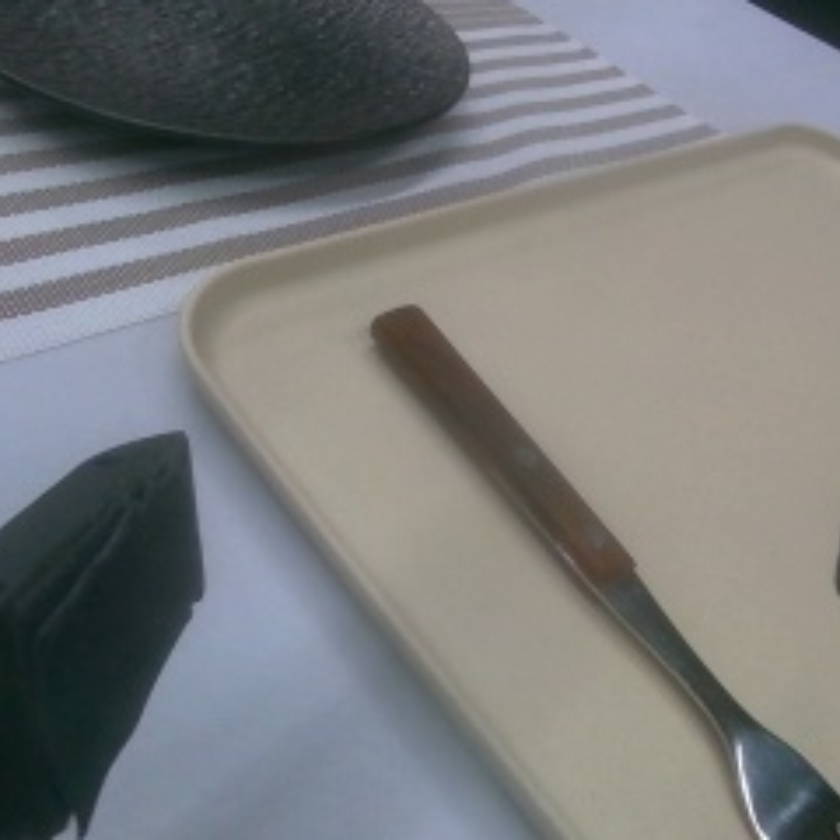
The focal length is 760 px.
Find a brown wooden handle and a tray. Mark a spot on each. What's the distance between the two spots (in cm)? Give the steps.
Brown wooden handle: at (421, 355), depth ≈ 21.4 cm
Tray: at (719, 302), depth ≈ 28.8 cm
Gap across the image ≈ 11.4 cm
Depth gap = 28.8 - 21.4 = 7.4 cm
Straight-line distance = sqrt(gap across the image^2 + depth gap^2) = sqrt(11.4^2 + 7.4^2) = 13.6 cm
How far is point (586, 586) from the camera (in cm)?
18.5
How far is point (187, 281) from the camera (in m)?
0.229
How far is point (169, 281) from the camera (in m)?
0.228
